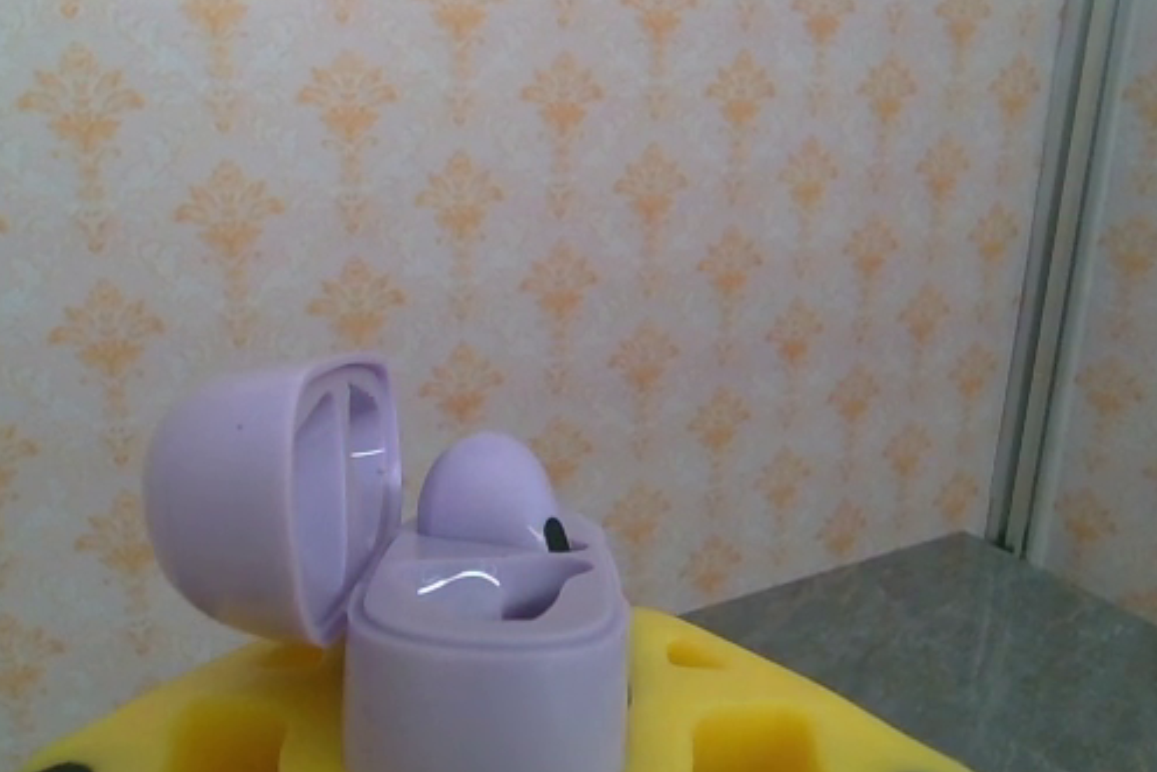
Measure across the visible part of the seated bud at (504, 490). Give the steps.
Physical span ≈ 1.2 cm
Opposite edges: (428, 479), (553, 497)
Apparent span = √((553 - 428)² + (497 - 479)²) = 126 px
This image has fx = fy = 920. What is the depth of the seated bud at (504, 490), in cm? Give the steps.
Distance = focal length · physical span / apparent span = 920 · 1.2 / 126 = 8.8 cm
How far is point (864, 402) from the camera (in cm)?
77.3
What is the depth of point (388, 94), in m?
0.542
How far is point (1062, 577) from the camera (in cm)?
84.6
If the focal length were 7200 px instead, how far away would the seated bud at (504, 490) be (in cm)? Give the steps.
Distance = focal length · physical span / apparent span = 7200 · 1.2 / 126 = 68.6 cm
